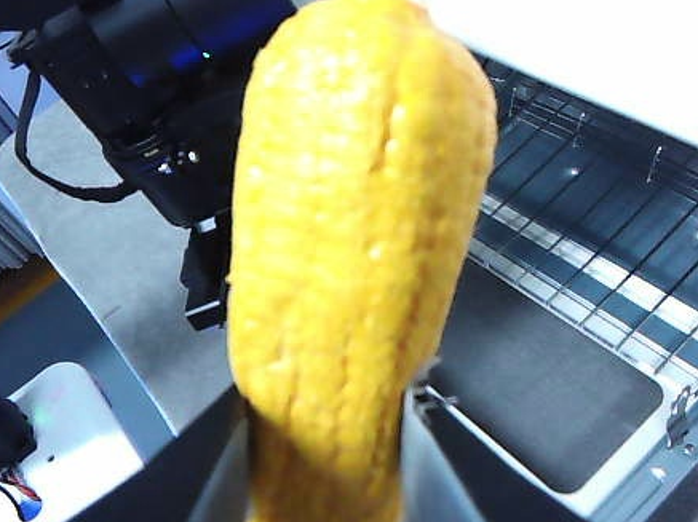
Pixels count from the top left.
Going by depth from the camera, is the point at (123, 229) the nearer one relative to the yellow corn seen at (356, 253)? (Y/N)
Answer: N
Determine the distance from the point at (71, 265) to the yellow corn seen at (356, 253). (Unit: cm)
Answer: 61.2
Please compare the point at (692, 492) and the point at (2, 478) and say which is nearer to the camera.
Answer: point at (692, 492)
